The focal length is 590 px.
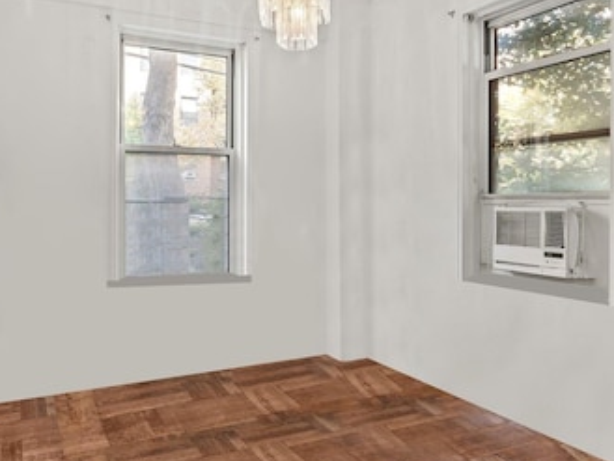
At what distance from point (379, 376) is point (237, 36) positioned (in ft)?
7.41

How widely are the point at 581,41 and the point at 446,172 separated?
3.03 feet

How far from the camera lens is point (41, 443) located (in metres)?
2.61

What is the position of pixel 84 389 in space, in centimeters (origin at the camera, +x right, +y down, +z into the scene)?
(-124, 88, 329)

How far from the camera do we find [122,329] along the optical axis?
3.38 metres

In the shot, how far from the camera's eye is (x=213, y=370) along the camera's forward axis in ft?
12.0

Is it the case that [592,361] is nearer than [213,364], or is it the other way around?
[592,361]

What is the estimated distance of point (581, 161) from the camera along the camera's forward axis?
281cm

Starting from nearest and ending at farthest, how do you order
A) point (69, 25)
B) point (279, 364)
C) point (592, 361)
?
point (592, 361) → point (69, 25) → point (279, 364)

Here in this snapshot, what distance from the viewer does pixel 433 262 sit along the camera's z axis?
3.45 meters

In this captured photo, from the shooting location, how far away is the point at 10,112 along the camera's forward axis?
3.02m

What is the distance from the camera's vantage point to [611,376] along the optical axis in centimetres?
254

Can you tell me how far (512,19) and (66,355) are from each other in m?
3.00

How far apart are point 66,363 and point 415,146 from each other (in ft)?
7.68

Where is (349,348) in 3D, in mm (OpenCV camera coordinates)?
(273, 764, 3962)

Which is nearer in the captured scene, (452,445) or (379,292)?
(452,445)

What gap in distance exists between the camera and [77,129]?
320cm

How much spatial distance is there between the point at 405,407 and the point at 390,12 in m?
2.38

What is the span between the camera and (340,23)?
3.88 m

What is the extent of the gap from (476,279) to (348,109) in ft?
4.59

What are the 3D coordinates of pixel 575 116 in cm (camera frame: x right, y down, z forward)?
(125, -54, 283)

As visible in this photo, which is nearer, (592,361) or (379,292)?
(592,361)

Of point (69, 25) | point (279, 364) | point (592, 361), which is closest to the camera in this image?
point (592, 361)
